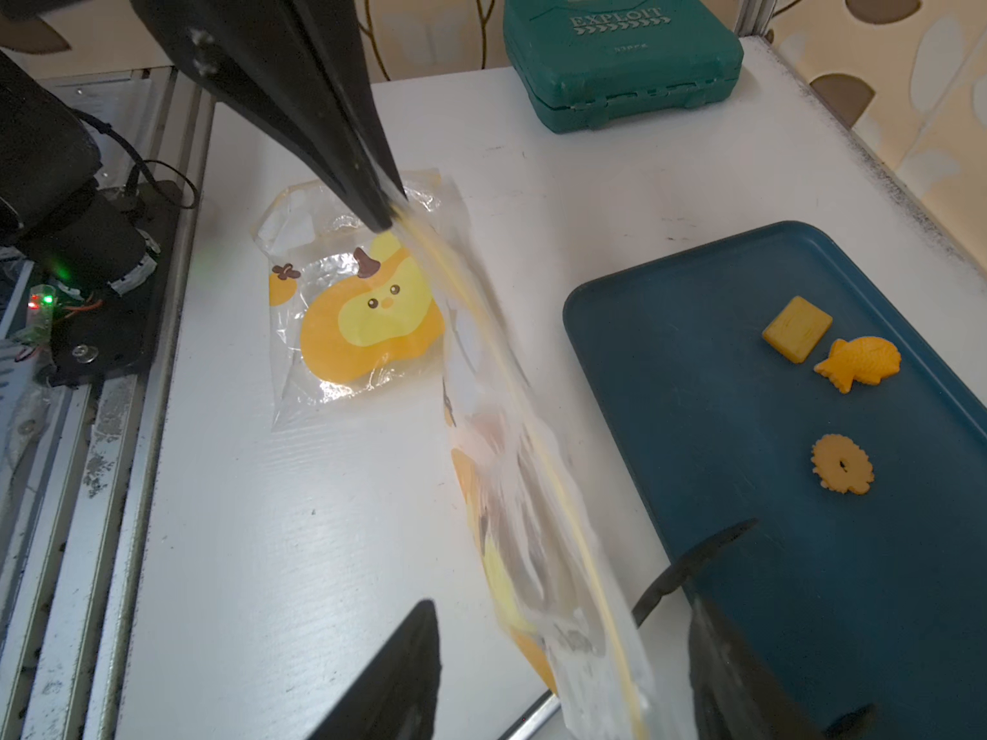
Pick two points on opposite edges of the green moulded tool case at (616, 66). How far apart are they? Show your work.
True size ≈ 25.6 cm
Edge pixels: (513, 66), (740, 66)
Apparent size = 740 − 513 = 227 px
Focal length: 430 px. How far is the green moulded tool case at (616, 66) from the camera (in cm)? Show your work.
Depth = focal length × true size / apparent size = 430 × 25.6 / 227 = 48.5 cm
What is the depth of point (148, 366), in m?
0.332
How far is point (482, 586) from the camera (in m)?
0.269
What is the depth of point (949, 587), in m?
0.273
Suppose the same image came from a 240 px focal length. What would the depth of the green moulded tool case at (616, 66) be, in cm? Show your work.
Depth = focal length × true size / apparent size = 240 × 25.6 / 227 = 27.1 cm
